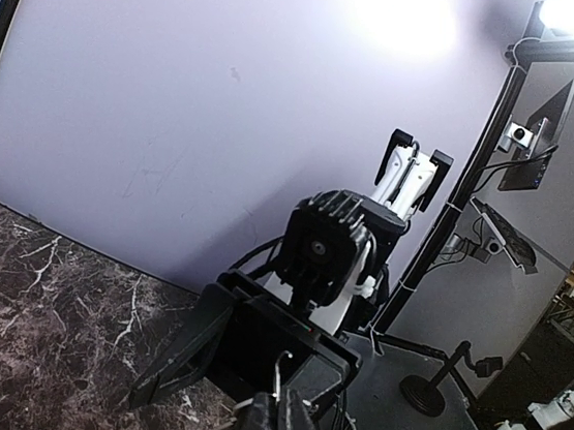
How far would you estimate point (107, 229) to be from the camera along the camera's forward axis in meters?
0.652

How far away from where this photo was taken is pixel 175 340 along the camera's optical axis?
0.517 ft

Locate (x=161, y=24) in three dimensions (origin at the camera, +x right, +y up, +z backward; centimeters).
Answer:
(-21.8, 34.0, -54.1)

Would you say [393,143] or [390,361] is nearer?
[393,143]

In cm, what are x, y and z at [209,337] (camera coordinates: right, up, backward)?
(-4.1, -6.5, -17.9)

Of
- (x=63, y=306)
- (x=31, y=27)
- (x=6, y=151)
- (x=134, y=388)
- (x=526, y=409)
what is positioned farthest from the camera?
(x=526, y=409)

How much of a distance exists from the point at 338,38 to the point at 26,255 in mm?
652

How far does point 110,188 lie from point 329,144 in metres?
0.427

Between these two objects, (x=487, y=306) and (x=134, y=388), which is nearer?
(x=134, y=388)

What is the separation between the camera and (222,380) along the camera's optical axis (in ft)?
0.666

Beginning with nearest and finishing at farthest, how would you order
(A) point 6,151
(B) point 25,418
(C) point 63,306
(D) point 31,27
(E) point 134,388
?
1. (E) point 134,388
2. (B) point 25,418
3. (C) point 63,306
4. (D) point 31,27
5. (A) point 6,151

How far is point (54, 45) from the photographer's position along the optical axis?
52.3 cm

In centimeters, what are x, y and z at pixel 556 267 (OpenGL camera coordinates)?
(103.1, -19.4, -107.5)

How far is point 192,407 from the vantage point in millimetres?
390

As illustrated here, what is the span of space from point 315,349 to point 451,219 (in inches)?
24.71

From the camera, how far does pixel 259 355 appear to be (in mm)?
192

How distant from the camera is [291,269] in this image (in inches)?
7.08

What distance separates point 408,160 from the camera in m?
0.430

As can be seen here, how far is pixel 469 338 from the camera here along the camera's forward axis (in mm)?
1076

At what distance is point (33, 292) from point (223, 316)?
404 mm

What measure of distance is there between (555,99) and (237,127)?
2.079 ft

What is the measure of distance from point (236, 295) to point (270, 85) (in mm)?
486

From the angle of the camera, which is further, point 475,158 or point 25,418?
point 475,158
